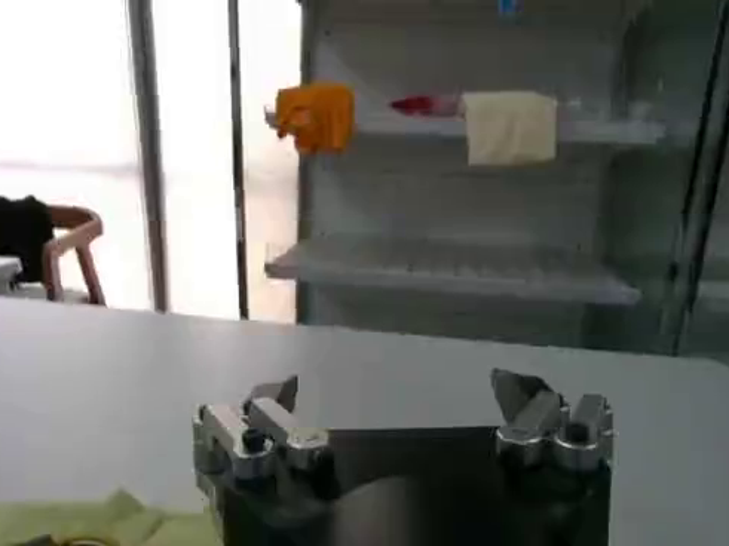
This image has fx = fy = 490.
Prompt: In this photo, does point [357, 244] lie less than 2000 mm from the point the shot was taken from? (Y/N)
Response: Y

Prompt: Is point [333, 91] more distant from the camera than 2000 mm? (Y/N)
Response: N

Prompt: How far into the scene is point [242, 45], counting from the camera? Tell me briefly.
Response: 1736 mm, roughly.

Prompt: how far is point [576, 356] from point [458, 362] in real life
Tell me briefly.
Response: My estimate is 155 mm.

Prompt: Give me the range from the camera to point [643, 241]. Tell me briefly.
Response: That's 1153 mm.

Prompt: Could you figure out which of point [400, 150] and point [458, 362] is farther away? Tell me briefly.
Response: It would be point [400, 150].

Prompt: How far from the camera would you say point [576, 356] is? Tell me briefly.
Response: Roughly 599 mm from the viewpoint.

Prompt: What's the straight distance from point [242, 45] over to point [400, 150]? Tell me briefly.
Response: Roughly 721 mm in a straight line.

